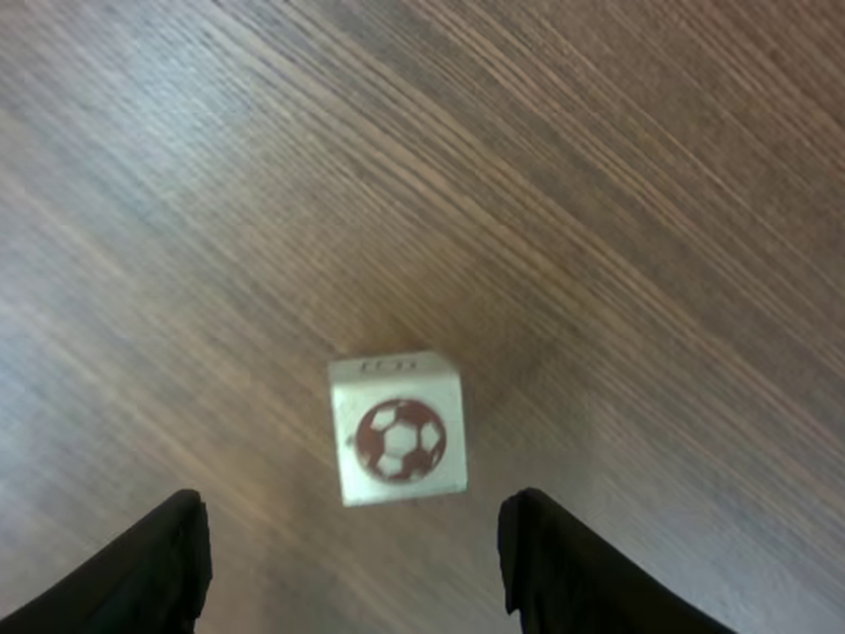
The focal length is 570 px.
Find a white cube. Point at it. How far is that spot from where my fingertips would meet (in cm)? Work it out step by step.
Where the fingertips would meet: at (358, 521), depth ~ 9.5 cm
White cube: at (395, 393), depth ~ 12.9 cm
Forward = object depth - fingertip depth = 12.9 - 9.5 = 3.4 cm
Right of the fingertips ~ 0.8 cm
Down from the fingertips ~ -1.7 cm
Straight-line distance = sqrt(forward**2 + right**2 + down**2) = sqrt(3.4**2 + 0.8**2 + (-1.7)**2) = 3.9 cm
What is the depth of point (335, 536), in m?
0.169
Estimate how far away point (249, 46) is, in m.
0.150
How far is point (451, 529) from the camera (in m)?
0.172
